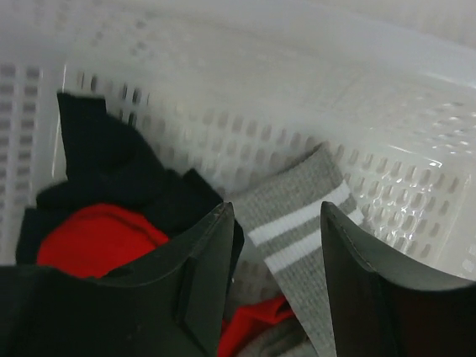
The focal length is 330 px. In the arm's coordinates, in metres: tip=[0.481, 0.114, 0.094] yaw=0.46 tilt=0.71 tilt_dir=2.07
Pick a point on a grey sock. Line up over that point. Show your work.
Grey sock: pixel (277, 213)
Where the gripper would land: (279, 184)
Error right in the picture: about -0.001 m
Error up in the picture: about -0.018 m
Picture right, in the arm's axes = (cos(yaw), sin(yaw)) = (cos(0.46), sin(0.46)) = (0.896, 0.444)
Picture up, in the arm's axes = (-sin(yaw), cos(yaw)) = (-0.444, 0.896)
Move = error right * picture right + error up * picture up = -0.001 * (0.896, 0.444) + (-0.018) * (-0.444, 0.896) = (0.007, -0.017) m
New position = tip + move = (0.481, 0.114) + (0.007, -0.017) = (0.488, 0.097) m
Distance to move = sqrt(0.007^2 + (-0.017)^2) = 0.018 m
Already lined up (within 0.02 m)? 0.018 < 0.02, so yes
